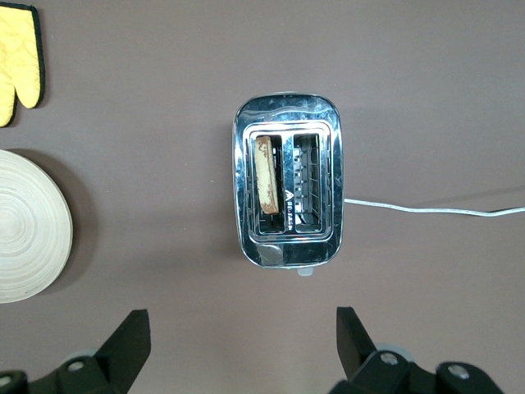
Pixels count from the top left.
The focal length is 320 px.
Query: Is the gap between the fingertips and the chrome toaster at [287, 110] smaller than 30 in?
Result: Yes.
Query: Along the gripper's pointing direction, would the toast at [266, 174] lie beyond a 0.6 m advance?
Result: No.
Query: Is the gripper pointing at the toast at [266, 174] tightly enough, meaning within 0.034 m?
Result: No.
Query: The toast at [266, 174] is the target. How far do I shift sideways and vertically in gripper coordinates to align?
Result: Right 0.6 in, then up 2.4 in.
